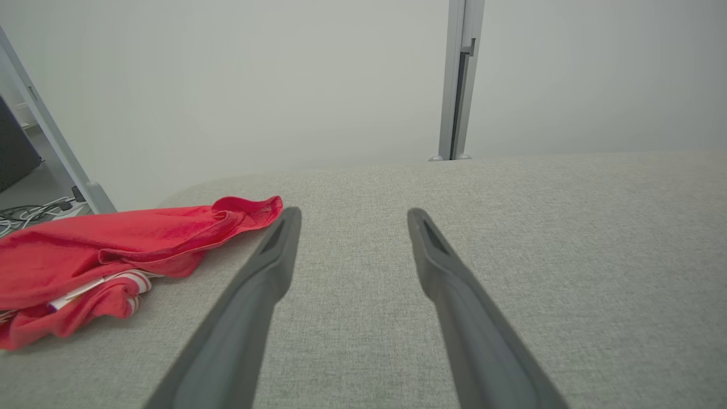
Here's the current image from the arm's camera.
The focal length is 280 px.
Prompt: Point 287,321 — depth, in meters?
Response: around 0.200 m

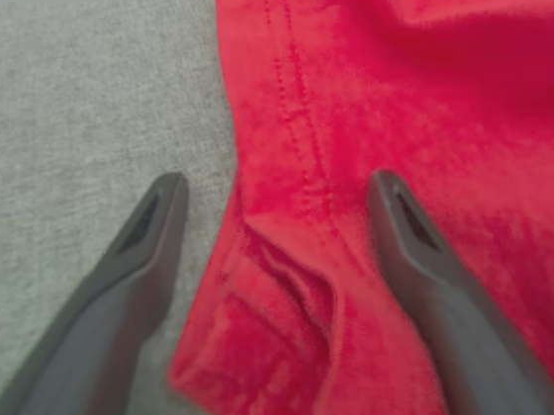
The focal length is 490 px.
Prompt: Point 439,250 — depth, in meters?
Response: around 0.080 m

